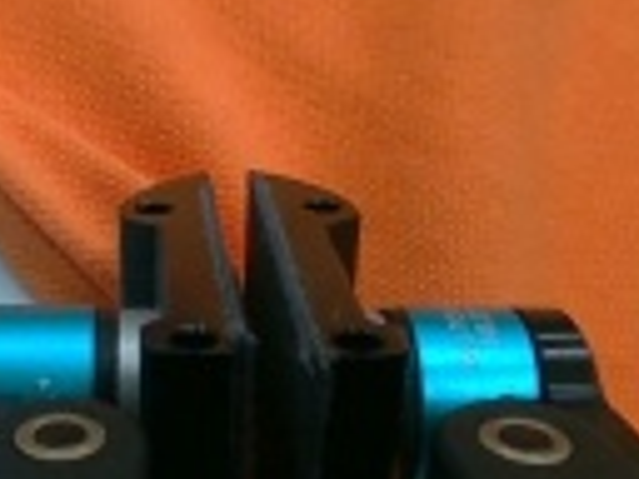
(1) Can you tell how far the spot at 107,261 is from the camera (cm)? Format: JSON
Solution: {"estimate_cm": 10.1}
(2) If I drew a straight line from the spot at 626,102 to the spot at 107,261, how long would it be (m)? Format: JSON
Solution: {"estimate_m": 0.067}
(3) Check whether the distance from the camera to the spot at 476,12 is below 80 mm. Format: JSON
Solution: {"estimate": false}
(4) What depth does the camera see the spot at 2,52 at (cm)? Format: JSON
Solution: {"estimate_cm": 12.1}
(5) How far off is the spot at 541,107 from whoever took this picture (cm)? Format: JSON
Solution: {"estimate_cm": 13.0}
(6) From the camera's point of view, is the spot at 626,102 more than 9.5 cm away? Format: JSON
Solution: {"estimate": true}
